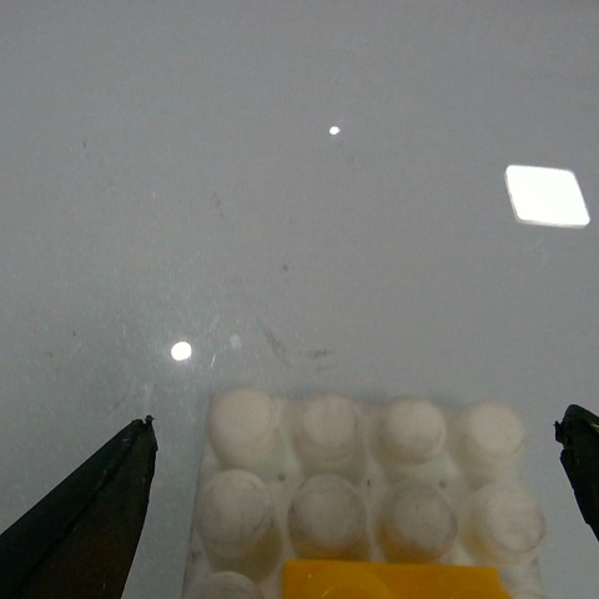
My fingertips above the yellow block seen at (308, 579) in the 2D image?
Yes.

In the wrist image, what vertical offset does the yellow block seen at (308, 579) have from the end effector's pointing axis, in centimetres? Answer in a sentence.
Jog 5.1 centimetres down.

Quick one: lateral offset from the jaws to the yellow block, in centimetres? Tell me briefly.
0.6 centimetres to the left or so.

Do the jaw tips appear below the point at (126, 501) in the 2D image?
No.

